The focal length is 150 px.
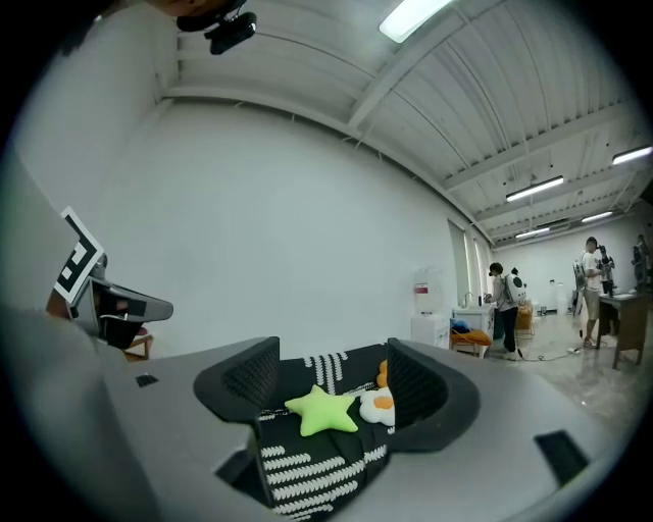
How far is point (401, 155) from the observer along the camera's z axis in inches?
63.52

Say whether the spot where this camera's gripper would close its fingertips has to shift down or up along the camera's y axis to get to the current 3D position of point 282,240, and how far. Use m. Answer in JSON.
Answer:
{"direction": "up", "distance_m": 0.210}

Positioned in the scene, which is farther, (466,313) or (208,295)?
(466,313)

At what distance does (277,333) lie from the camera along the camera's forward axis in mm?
875

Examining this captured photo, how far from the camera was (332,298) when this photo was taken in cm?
108.5

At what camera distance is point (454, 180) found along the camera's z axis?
1939 mm

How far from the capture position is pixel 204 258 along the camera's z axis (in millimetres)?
748

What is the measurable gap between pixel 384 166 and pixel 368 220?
90.6 cm

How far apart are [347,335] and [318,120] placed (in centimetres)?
193.0

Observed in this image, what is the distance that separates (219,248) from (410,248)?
175.5 cm

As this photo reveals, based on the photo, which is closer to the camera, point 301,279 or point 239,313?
point 239,313

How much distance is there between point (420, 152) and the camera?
1650 millimetres

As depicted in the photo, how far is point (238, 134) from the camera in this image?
2.994 ft

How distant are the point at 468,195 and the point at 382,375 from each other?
140.04 inches

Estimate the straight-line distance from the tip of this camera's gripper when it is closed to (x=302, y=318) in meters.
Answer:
0.930

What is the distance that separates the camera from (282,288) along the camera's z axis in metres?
0.937

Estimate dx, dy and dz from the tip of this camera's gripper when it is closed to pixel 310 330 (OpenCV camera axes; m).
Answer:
(-0.134, 0.393, 0.868)

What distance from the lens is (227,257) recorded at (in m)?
0.812

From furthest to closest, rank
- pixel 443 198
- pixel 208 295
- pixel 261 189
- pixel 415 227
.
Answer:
pixel 443 198 > pixel 415 227 > pixel 261 189 > pixel 208 295

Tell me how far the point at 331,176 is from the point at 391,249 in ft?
2.891

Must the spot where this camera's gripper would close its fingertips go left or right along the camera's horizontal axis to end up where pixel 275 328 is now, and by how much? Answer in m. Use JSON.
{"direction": "left", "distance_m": 0.337}

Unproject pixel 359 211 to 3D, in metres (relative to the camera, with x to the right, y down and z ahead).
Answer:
(0.249, -0.472, 1.336)

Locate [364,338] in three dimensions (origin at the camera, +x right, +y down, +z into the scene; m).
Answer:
(0.265, 0.607, 1.161)

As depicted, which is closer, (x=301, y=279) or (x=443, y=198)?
(x=301, y=279)

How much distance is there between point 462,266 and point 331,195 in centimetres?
350.1

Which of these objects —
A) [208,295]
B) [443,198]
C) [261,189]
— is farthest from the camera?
[443,198]

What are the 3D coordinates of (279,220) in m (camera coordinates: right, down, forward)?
(-0.357, -0.292, 0.991)
